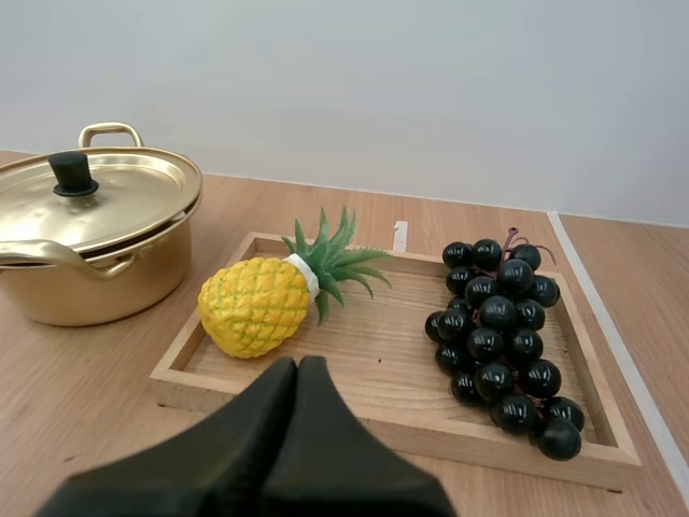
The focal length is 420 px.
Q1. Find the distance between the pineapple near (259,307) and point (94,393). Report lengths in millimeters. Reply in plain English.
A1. In the real scene, the pineapple near (259,307) and point (94,393) are separated by 119 millimeters, point to point.

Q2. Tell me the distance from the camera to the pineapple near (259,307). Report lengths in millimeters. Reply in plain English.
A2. The scene depth at the pineapple near (259,307) is 236 millimeters.

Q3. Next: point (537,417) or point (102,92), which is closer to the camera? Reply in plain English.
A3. Of point (537,417) and point (102,92), nearest the camera position is point (537,417).

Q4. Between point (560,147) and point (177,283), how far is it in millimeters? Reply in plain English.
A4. The Euclidean distance from point (177,283) to point (560,147) measures 384 millimeters.

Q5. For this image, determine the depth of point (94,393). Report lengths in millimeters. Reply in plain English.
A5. The image puts point (94,393) at a depth of 251 millimeters.

